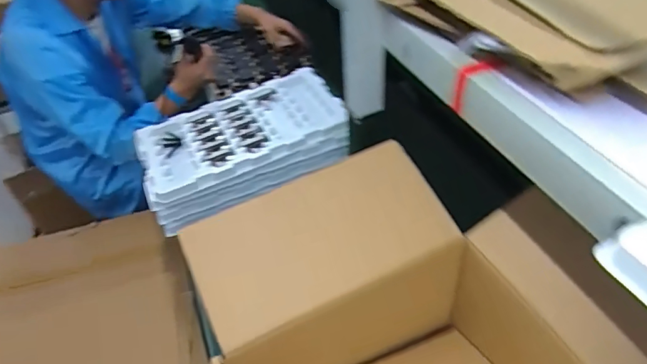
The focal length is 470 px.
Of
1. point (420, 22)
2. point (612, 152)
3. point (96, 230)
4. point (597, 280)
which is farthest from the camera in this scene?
point (96, 230)

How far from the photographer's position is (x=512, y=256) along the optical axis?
542 millimetres

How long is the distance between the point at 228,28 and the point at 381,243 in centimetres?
106.4

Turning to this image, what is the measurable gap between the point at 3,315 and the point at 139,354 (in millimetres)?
356

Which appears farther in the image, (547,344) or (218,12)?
(218,12)

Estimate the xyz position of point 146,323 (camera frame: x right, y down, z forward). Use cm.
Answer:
(-40.7, 32.5, 108.1)

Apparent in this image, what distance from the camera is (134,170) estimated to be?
54.07 inches

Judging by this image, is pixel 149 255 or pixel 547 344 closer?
pixel 547 344

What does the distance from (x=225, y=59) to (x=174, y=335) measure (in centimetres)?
79.7

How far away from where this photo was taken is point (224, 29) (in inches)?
58.13

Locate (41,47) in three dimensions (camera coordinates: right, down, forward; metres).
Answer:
(-0.682, -0.325, 1.136)

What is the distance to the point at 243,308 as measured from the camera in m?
0.666

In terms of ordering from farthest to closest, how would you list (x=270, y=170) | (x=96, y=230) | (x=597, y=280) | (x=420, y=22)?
(x=96, y=230), (x=270, y=170), (x=420, y=22), (x=597, y=280)

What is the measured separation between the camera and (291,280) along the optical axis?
0.664m

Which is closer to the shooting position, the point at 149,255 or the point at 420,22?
the point at 420,22

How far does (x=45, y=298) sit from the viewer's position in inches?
45.39

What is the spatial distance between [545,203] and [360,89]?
0.983 feet

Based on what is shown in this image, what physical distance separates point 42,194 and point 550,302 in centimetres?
185.2

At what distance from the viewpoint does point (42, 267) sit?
3.996 ft

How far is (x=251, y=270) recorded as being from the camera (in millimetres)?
646

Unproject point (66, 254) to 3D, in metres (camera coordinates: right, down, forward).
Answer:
(-0.679, 0.193, 1.242)

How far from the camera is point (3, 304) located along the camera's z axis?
3.726 ft

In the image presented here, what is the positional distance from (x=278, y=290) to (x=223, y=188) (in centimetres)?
35.2
